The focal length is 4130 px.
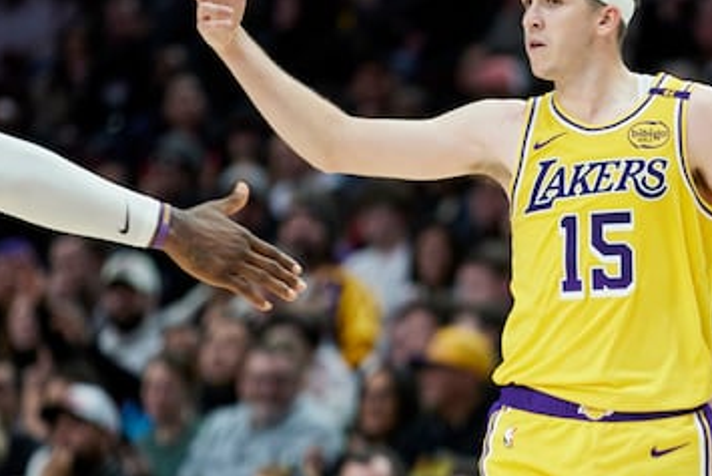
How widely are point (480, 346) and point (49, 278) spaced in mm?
5717

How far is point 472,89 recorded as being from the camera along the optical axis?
23.0 metres

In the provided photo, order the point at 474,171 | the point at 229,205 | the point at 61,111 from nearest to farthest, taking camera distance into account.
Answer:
the point at 229,205
the point at 474,171
the point at 61,111

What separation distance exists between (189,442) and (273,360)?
1.02 metres

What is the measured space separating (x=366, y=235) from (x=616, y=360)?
464 inches

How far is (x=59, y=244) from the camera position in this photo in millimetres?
22831

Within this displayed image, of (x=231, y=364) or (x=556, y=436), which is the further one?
(x=231, y=364)

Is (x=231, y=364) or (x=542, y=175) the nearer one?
(x=542, y=175)

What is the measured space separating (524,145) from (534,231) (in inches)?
11.6

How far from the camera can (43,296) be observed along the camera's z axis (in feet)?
70.0

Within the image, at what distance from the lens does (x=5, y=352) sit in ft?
71.9

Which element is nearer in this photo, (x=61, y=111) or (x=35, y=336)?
(x=35, y=336)

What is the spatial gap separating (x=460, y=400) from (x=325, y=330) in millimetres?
2133

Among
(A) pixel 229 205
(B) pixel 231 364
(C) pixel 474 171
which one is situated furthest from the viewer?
(B) pixel 231 364

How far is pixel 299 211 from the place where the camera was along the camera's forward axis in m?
21.1

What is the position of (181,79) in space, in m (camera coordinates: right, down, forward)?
(-1.06, -0.96, 25.07)

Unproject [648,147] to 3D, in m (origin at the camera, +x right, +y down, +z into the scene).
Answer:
(0.73, -0.22, 10.27)

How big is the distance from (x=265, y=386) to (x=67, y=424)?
2.94ft

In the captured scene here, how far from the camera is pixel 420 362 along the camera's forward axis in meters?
18.1

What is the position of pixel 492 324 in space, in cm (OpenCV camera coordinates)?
(61, 38, 1833)

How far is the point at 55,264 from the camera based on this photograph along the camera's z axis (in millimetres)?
22847

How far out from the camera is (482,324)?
59.9 feet

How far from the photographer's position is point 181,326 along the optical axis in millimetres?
20522
